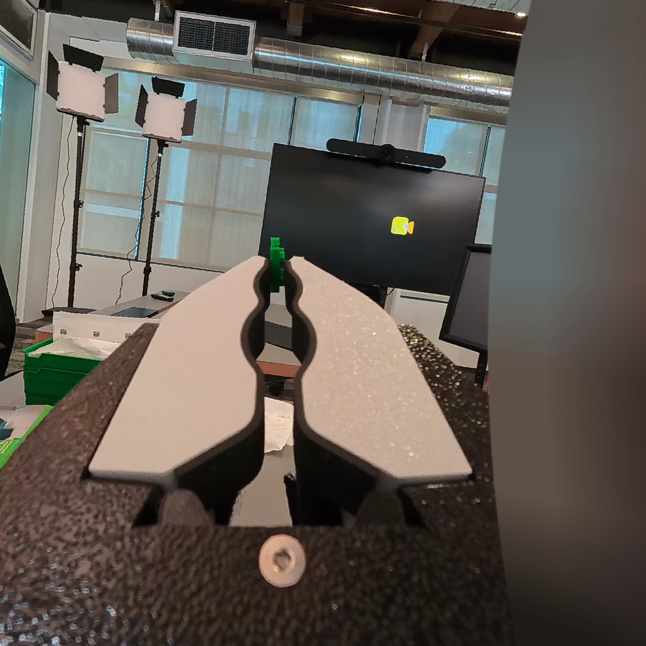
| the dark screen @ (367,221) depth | 10.0 feet |
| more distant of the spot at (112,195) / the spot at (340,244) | The spot at (112,195) |
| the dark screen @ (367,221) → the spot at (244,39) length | 6.2 feet |
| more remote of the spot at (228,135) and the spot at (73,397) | The spot at (228,135) |
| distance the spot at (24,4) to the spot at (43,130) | 3.4 feet |
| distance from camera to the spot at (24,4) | 9.5 feet |
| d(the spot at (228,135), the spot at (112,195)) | 4.7 feet |
